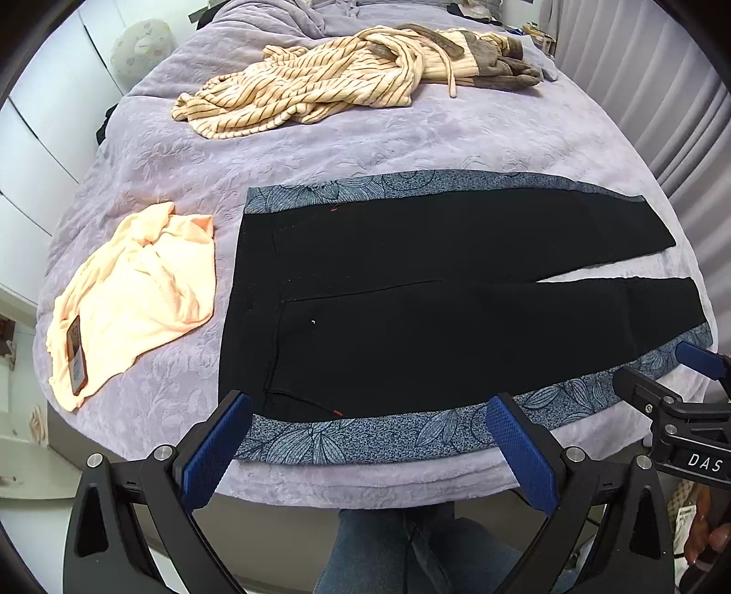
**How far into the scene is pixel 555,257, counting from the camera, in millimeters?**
313 mm

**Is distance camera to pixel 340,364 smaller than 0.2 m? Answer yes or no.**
no

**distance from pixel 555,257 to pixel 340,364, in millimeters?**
308 mm

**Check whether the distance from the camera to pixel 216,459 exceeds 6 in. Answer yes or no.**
no

